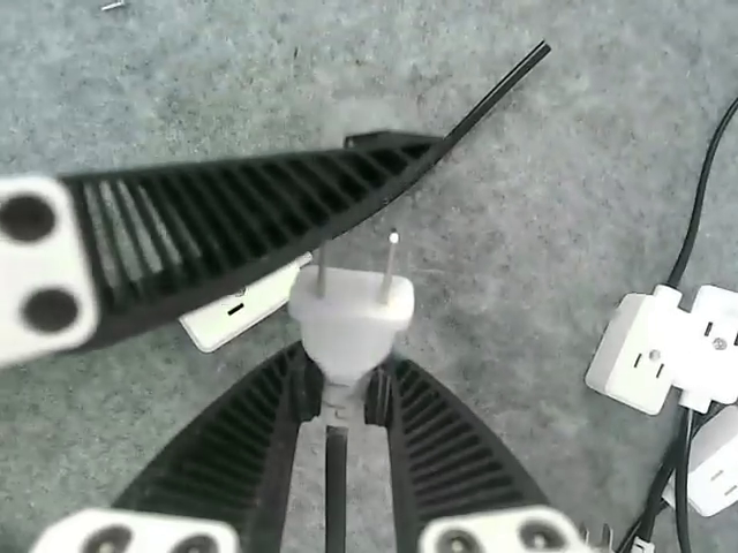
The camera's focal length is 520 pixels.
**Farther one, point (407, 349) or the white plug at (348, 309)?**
point (407, 349)

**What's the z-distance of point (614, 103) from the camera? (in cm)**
23.6 cm

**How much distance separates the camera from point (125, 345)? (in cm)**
21.4 cm

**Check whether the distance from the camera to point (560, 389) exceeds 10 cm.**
yes

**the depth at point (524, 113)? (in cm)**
23.0 cm

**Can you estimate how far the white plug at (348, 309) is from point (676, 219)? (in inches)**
8.1 in

